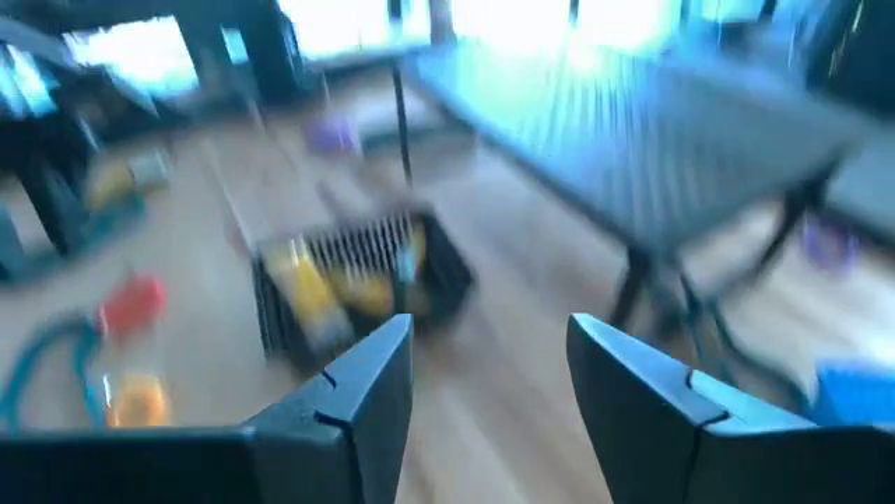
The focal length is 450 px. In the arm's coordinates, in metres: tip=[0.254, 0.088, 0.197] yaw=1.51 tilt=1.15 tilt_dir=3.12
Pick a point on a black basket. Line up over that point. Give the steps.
Black basket: pixel (357, 282)
Going straight down, the gripper lands: below the picture
Offset right in the picture ≈ -0.105 m
Offset up in the picture ≈ 0.181 m
Picture right, in the arm's axes = (cos(yaw), sin(yaw)) = (cos(1.51), sin(1.51)) = (0.061, 0.998)
Picture up, in the arm's axes = (-sin(yaw), cos(yaw)) = (-0.998, 0.061)
Move = offset right · picture right + offset up · picture up = -0.105 · (0.061, 0.998) + 0.181 · (-0.998, 0.061) = (-0.187, -0.094) m
Goal = tip + move = (0.254, 0.088) + (-0.187, -0.094) = (0.067, -0.006) m
Length of the move = √((-0.187)² + (-0.094)²) = 0.209 m
Lined up before the move (within 0.02 m)? 0.209 ≥ 0.02, so no
